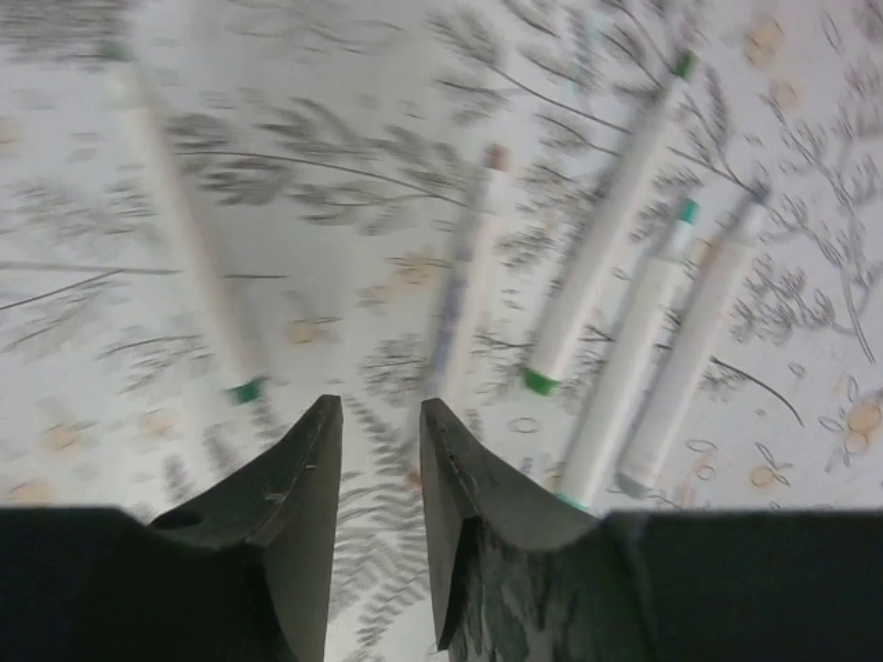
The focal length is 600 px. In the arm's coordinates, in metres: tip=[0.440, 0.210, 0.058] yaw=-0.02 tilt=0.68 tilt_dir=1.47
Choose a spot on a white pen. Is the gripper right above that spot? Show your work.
White pen: pixel (559, 338)
Where the gripper would land: (372, 363)
Error right in the picture ≈ 0.061 m
Error up in the picture ≈ 0.009 m
Picture right, in the arm's axes = (cos(yaw), sin(yaw)) = (cos(-0.02), sin(-0.02)) = (1.000, -0.020)
Picture up, in the arm's axes = (-sin(yaw), cos(yaw)) = (0.020, 1.000)
Move = error right * picture right + error up * picture up = 0.061 * (1.000, -0.020) + 0.009 * (0.020, 1.000) = (0.061, 0.008) m
Target = tip + move = (0.440, 0.210) + (0.061, 0.008) = (0.501, 0.218) m
Length of the move = sqrt(0.061^2 + 0.008^2) = 0.062 m
Lined up (within 0.02 m)? 0.062 >= 0.02, so no
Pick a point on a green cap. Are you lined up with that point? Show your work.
Green cap: pixel (538, 382)
Where the gripper would land: (372, 363)
Error right in the picture ≈ 0.054 m
Error up in the picture ≈ -0.005 m
Picture right, in the arm's axes = (cos(yaw), sin(yaw)) = (cos(-0.02), sin(-0.02)) = (1.000, -0.020)
Picture up, in the arm's axes = (-sin(yaw), cos(yaw)) = (0.020, 1.000)
Move = error right * picture right + error up * picture up = 0.054 * (1.000, -0.020) + (-0.005) * (0.020, 1.000) = (0.054, -0.006) m
Target = tip + move = (0.440, 0.210) + (0.054, -0.006) = (0.494, 0.204) m
Length of the move = sqrt(0.054^2 + (-0.006)^2) = 0.054 m
Lined up (within 0.02 m)? 0.054 >= 0.02, so no
